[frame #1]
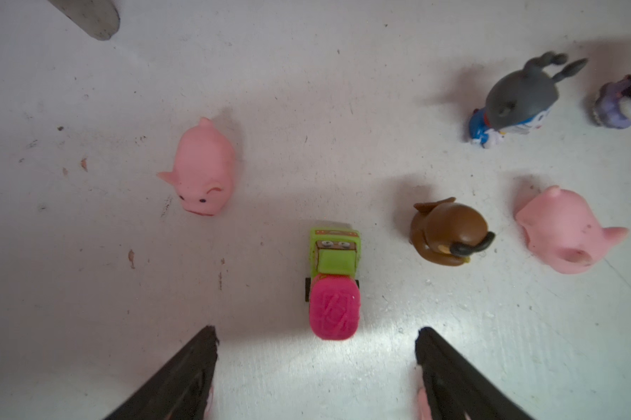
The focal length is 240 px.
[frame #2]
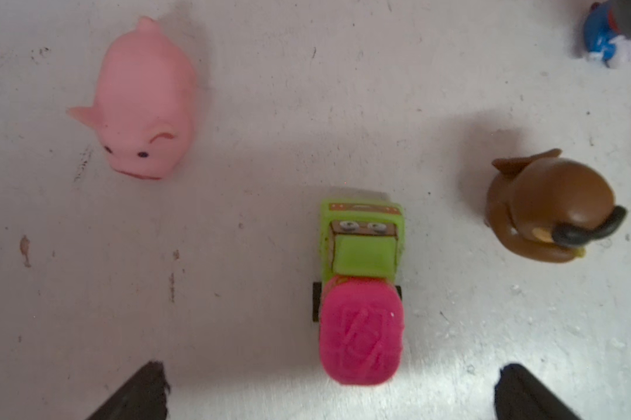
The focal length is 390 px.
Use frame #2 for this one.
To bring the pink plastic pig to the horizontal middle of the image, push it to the right.
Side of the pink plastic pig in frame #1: left.
